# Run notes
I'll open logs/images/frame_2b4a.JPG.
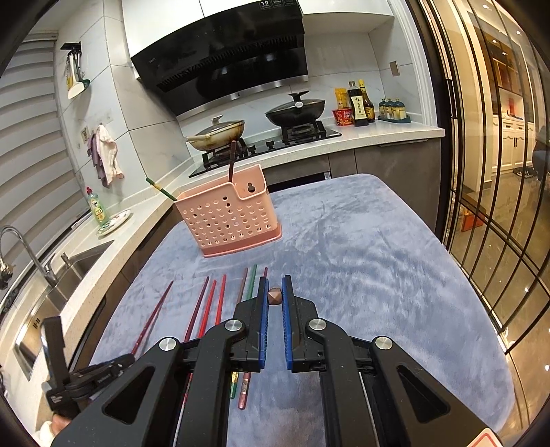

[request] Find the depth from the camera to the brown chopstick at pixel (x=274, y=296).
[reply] Approx. 11.2 cm.
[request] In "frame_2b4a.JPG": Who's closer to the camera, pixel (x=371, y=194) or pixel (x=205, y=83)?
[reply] Pixel (x=371, y=194).
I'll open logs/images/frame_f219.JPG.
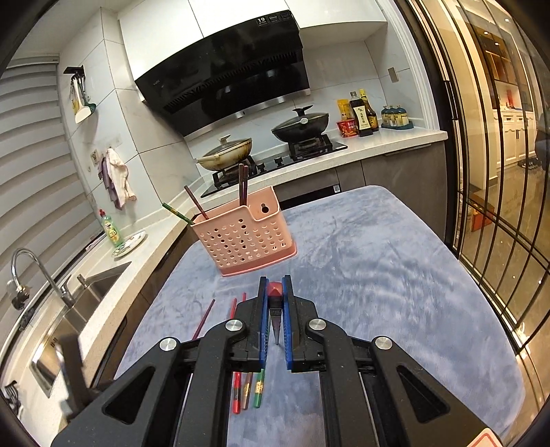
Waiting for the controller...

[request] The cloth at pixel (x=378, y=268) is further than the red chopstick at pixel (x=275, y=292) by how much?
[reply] Approx. 20.8 cm.
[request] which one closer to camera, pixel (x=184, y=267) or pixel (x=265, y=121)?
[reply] Pixel (x=184, y=267).
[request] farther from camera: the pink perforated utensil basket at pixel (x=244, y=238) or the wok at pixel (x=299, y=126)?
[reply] The wok.
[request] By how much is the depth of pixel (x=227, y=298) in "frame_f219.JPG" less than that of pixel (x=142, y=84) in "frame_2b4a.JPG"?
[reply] 38.8 cm.
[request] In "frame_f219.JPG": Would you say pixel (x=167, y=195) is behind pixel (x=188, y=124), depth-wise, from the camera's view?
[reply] No.
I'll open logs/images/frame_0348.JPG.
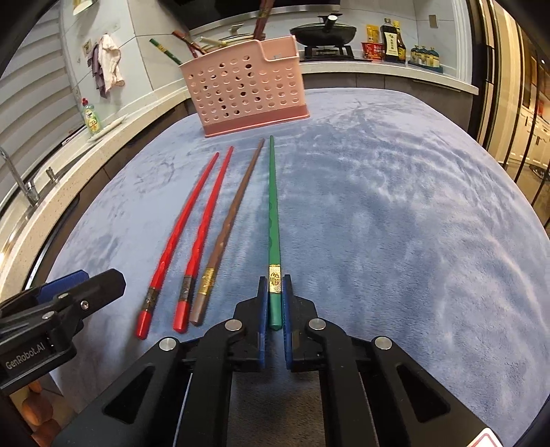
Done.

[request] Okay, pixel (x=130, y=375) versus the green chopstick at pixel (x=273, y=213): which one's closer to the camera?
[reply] Pixel (x=130, y=375).
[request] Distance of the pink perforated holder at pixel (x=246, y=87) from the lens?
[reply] Approx. 26.2 cm.
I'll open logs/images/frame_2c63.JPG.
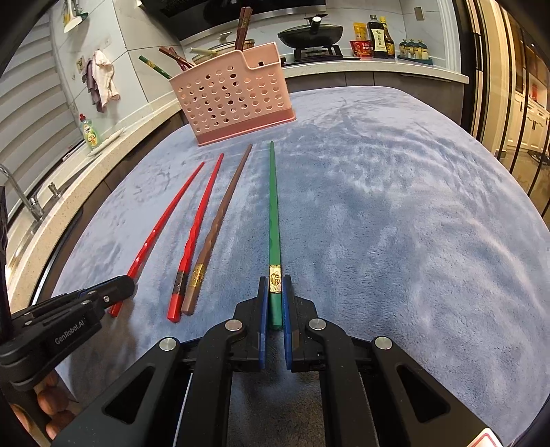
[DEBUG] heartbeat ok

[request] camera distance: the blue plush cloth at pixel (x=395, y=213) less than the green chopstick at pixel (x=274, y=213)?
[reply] Yes.
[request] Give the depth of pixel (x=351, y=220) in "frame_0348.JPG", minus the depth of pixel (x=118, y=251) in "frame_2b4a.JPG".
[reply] -33.4 cm.
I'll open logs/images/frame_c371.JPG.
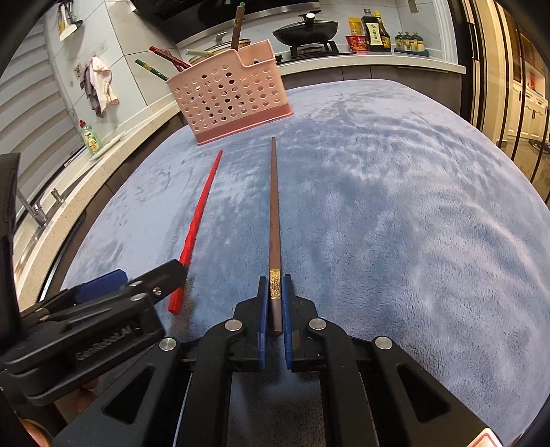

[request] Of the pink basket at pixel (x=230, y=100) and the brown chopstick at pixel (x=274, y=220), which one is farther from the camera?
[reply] The pink basket.
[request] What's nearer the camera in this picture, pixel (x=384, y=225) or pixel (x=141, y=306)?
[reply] Pixel (x=141, y=306).
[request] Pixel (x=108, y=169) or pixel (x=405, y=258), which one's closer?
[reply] Pixel (x=405, y=258).
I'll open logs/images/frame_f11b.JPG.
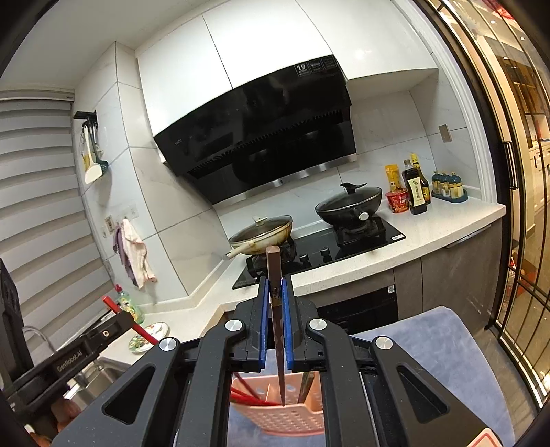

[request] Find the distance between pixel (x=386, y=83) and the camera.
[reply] Approx. 75.7 cm.
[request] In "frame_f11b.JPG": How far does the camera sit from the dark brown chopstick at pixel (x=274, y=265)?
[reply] Approx. 11.5 cm.
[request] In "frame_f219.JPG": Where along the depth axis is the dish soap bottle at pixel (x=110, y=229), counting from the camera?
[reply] Approx. 86.4 cm.
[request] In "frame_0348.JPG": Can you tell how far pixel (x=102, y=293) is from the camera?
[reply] Approx. 8.7 cm.
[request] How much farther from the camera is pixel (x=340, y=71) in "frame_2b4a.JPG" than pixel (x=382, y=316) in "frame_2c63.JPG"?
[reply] 95.7 cm.
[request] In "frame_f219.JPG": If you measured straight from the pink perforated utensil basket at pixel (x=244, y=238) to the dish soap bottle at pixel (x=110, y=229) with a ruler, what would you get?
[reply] Approx. 91.5 cm.
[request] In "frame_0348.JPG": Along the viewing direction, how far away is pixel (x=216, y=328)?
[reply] Approx. 7.1 cm.
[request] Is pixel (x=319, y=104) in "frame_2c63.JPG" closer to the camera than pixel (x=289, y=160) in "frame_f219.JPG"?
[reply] Yes.
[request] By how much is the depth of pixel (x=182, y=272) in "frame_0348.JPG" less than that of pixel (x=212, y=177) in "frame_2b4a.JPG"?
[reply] 70.7 cm.
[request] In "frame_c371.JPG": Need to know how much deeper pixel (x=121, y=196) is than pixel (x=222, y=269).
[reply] Approx. 19.1 cm.
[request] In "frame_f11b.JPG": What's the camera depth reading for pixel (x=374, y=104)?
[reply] Approx. 99.5 cm.
